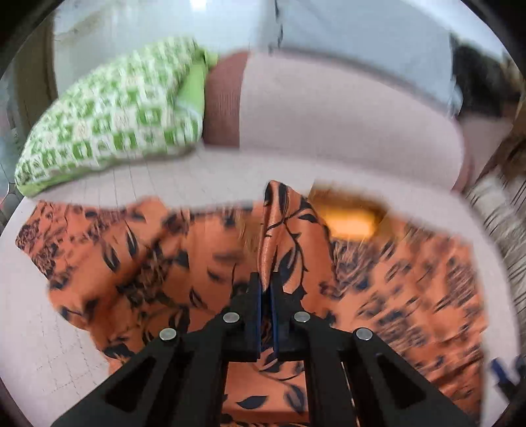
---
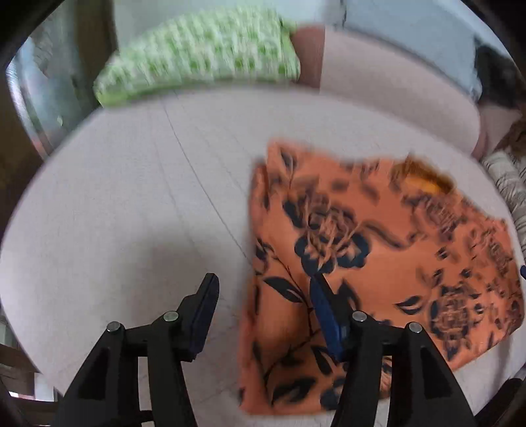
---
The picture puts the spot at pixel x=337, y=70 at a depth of 381 millimetres.
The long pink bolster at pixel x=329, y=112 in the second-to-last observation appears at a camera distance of 358 millimetres.
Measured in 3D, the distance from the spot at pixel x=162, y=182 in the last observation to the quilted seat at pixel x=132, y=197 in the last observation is 40 millimetres.
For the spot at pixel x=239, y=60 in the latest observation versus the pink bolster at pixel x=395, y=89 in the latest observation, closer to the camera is the spot at pixel x=239, y=60 in the latest observation.
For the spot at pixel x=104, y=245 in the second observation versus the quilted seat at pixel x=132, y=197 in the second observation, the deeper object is the quilted seat at pixel x=132, y=197 in the second observation.
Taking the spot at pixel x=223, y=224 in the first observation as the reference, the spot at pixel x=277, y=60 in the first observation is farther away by 96 millimetres.
